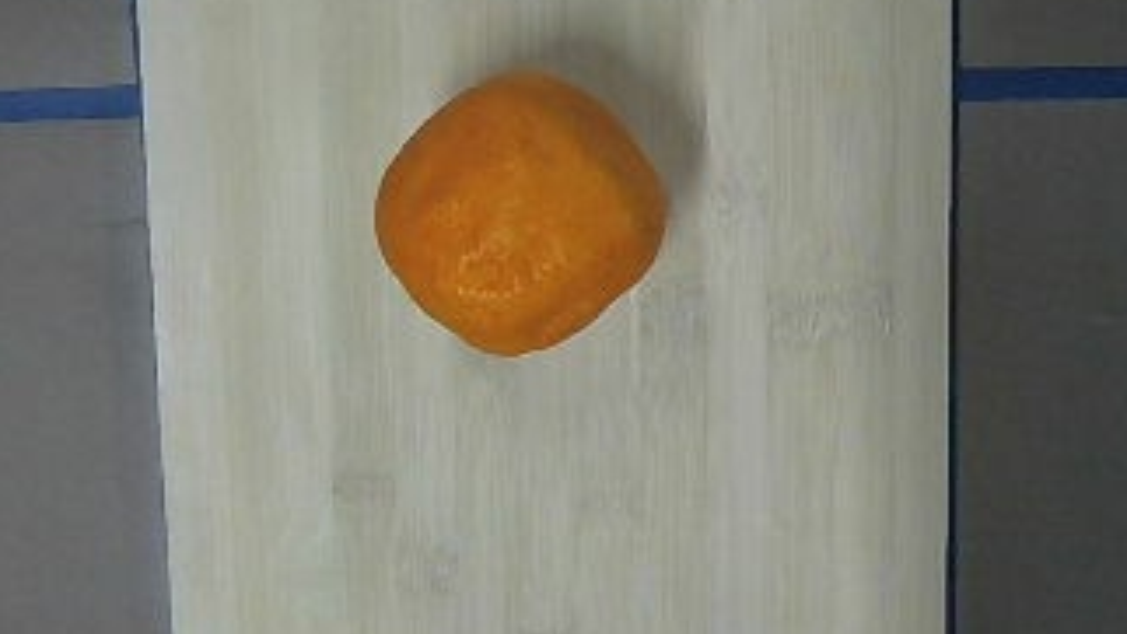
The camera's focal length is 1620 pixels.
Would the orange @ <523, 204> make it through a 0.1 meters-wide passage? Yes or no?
yes
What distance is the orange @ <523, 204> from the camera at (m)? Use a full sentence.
The z-distance from the camera to the orange @ <523, 204> is 0.421 meters.
